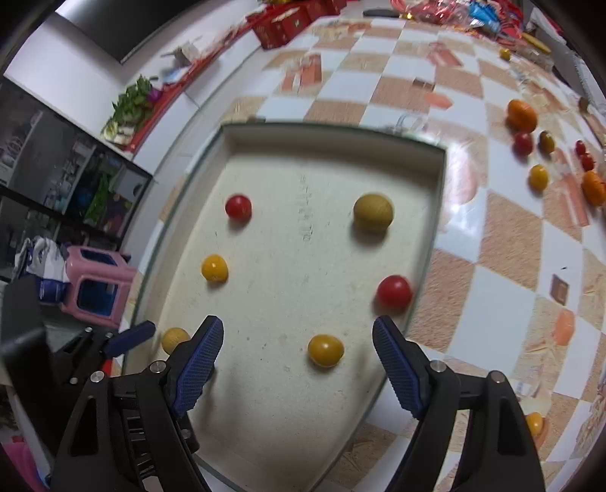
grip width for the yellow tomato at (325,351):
0.023m.
